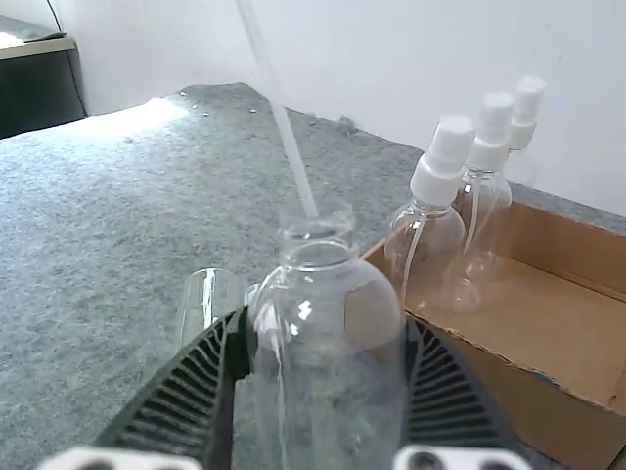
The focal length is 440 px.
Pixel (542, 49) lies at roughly 19 in from the camera.
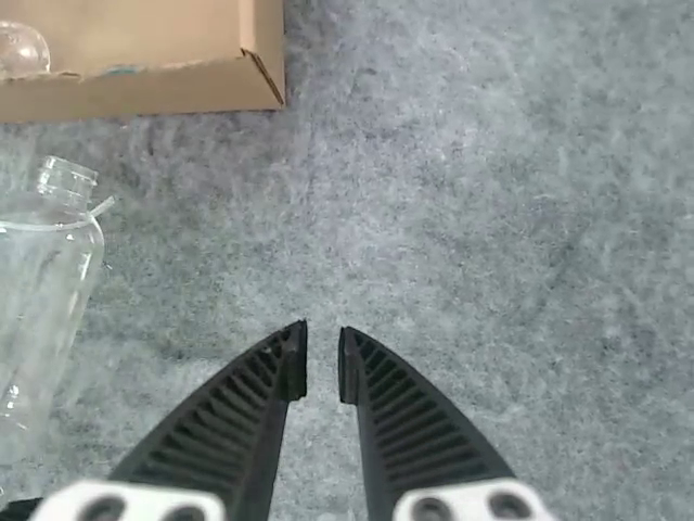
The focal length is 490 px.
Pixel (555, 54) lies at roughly 7 in from the camera.
